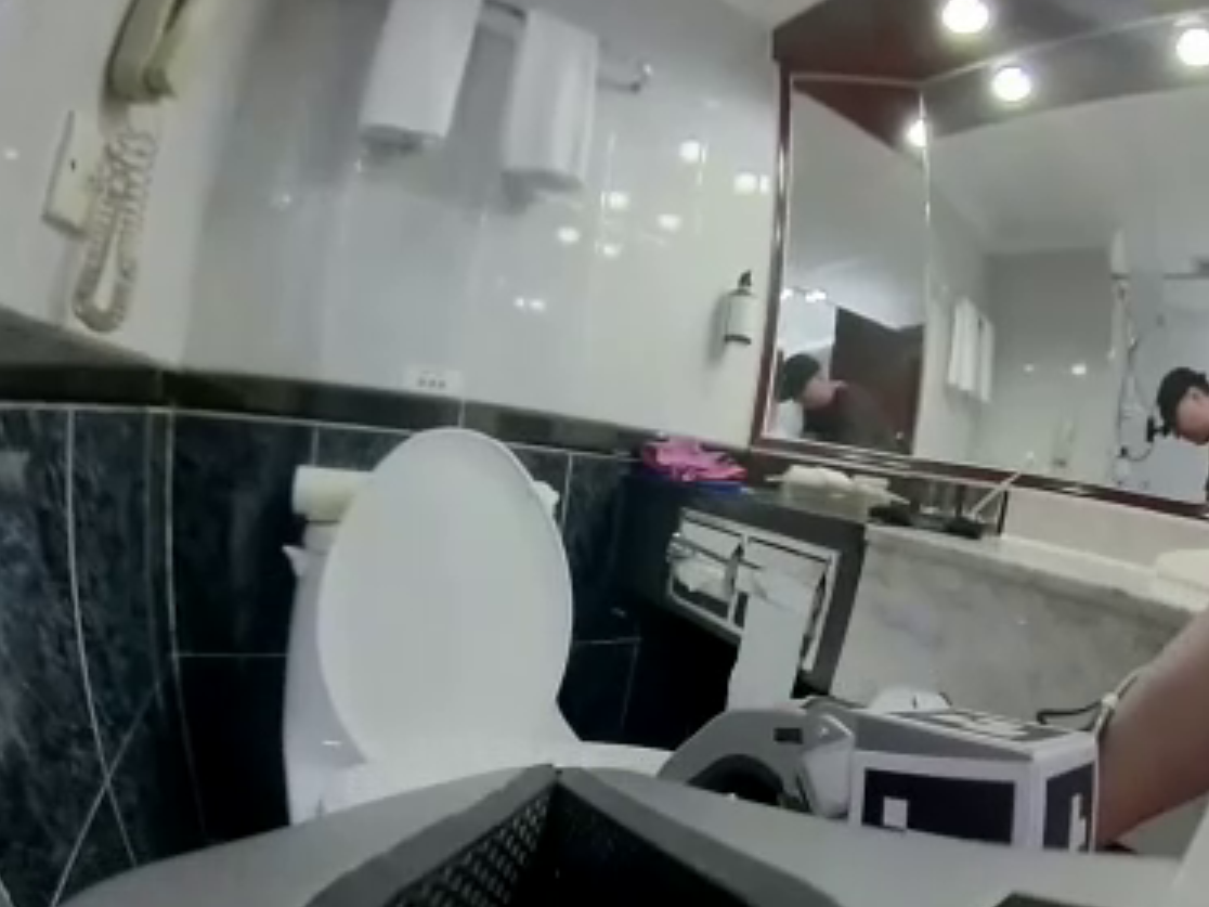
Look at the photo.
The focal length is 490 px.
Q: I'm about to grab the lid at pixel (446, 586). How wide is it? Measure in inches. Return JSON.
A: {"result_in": 13.5}
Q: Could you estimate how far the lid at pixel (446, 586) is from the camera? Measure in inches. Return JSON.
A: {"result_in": 25.7}
